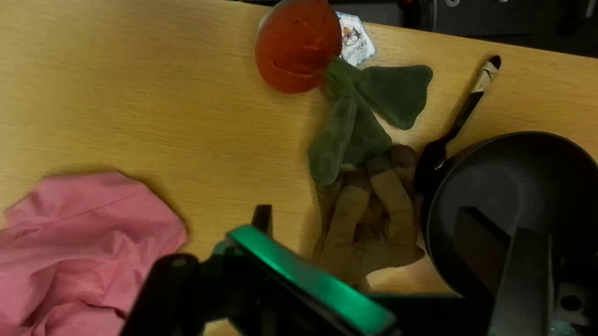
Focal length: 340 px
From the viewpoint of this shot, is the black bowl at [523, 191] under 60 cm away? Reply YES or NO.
YES.
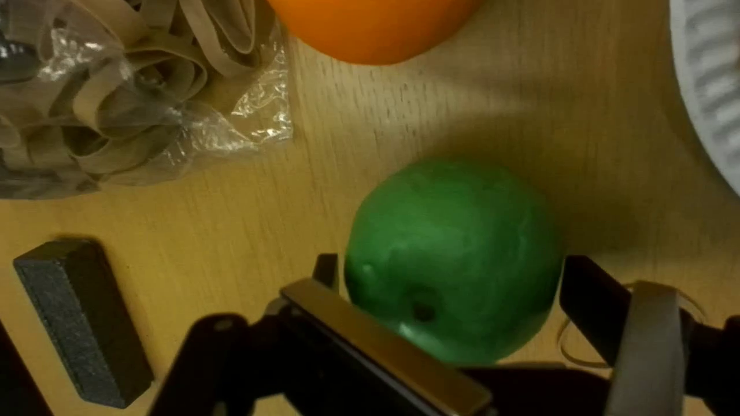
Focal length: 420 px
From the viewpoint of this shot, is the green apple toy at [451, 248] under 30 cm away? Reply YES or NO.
YES.
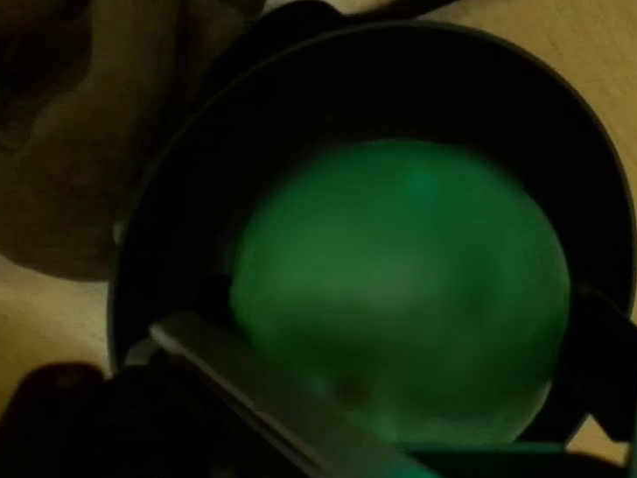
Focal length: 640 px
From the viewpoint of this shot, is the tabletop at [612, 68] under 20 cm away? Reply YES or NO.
NO.
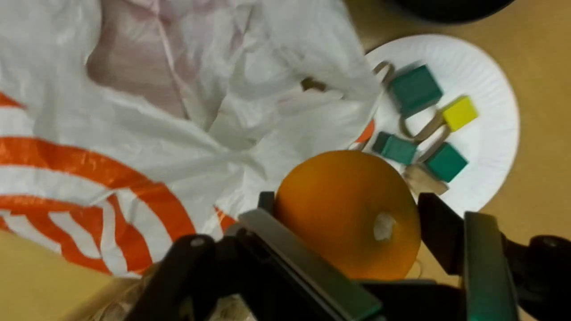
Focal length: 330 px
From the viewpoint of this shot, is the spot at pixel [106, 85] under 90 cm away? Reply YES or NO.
YES.
